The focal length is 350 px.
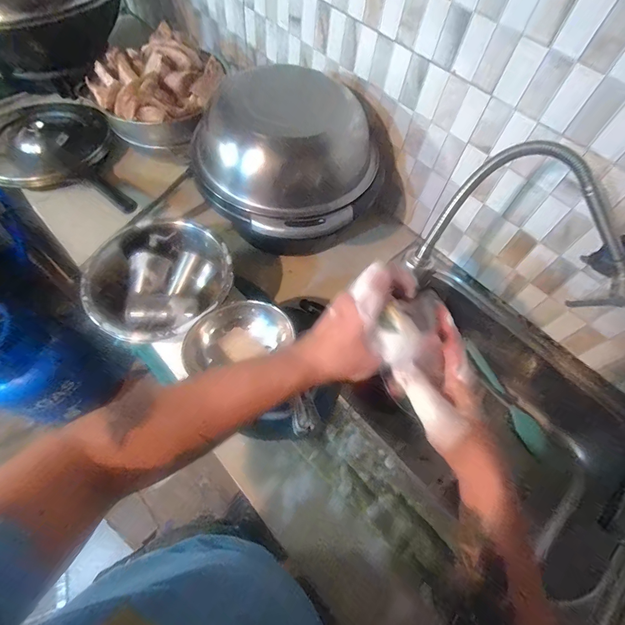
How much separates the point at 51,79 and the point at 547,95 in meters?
1.073

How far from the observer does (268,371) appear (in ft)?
1.152

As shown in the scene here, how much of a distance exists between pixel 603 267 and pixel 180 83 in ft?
2.636

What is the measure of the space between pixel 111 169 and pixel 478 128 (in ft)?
2.475

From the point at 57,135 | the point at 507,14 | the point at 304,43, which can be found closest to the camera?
the point at 507,14

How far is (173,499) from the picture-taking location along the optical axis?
1238mm

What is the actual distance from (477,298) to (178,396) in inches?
25.19

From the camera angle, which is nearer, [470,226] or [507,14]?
[507,14]

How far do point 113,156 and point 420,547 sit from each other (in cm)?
97.9

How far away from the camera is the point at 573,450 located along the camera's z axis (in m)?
0.665

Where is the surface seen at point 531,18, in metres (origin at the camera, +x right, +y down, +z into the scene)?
(0.269, -0.363, 0.428)

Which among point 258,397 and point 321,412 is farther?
point 321,412

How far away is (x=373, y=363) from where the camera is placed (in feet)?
1.147

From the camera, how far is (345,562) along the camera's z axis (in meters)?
0.487

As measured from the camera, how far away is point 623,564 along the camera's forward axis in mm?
492

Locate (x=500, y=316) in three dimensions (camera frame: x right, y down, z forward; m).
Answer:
(0.389, 0.008, 0.720)

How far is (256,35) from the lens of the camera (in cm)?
77.6

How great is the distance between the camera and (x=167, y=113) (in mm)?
658

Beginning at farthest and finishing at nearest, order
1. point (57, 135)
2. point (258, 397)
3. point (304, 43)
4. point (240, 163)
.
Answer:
point (57, 135), point (304, 43), point (240, 163), point (258, 397)

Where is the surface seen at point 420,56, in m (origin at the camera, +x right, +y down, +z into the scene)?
(0.171, -0.405, 0.550)

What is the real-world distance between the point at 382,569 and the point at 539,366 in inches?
19.09

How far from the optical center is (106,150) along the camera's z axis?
2.645 feet

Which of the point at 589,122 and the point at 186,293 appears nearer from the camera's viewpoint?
the point at 589,122
